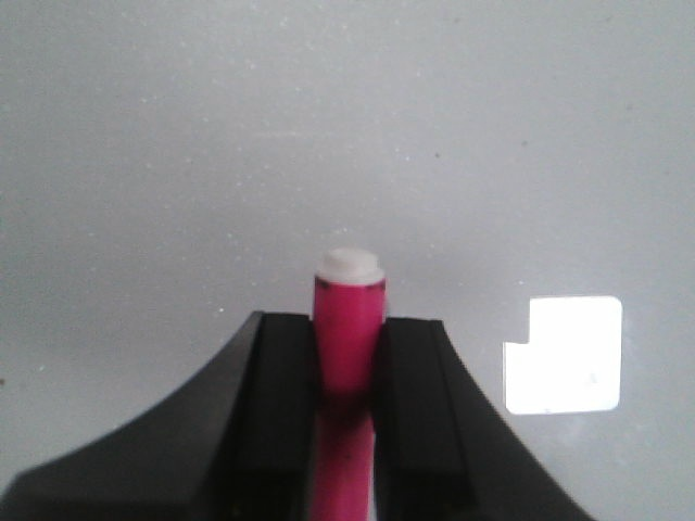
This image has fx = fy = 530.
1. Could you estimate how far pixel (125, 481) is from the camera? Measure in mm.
61 mm
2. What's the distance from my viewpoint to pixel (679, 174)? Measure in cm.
14.0 cm
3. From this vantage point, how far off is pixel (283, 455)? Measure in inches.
2.9 in
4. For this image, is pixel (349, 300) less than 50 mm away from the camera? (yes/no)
no
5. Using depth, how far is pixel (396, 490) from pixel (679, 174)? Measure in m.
0.116 m
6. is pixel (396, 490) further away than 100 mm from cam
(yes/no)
no
